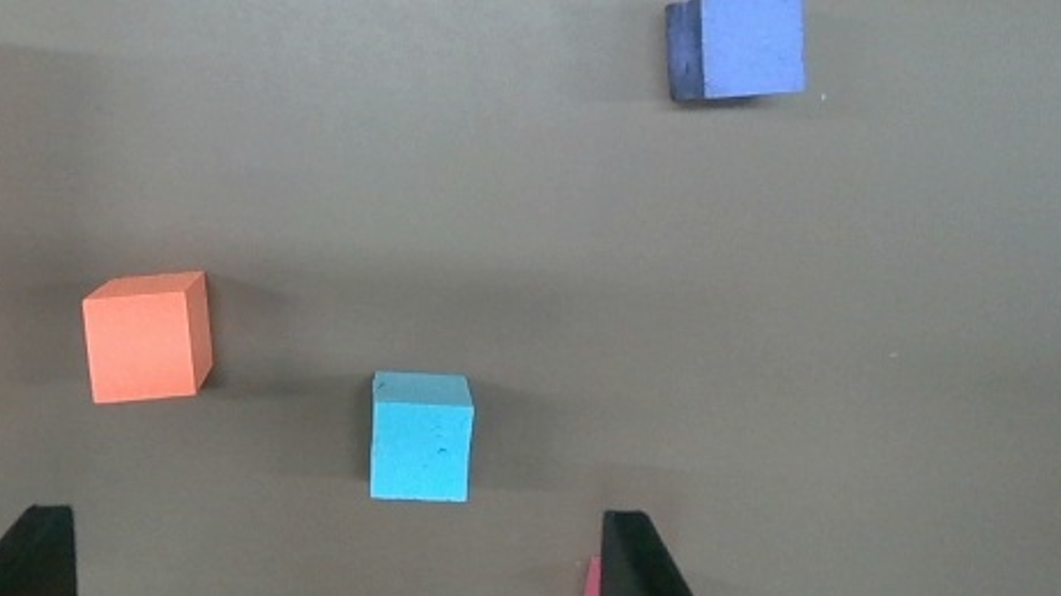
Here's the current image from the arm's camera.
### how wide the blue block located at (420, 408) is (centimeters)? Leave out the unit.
5.7

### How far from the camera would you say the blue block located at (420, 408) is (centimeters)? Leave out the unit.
52.2

